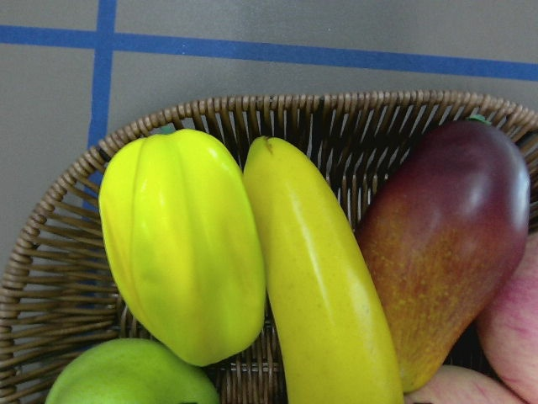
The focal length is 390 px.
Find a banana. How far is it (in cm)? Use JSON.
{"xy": [339, 353], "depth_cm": 13.7}
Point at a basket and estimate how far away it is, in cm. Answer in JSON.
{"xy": [62, 306], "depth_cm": 19.0}
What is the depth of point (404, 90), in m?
0.222
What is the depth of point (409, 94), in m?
0.176
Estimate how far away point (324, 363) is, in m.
0.139
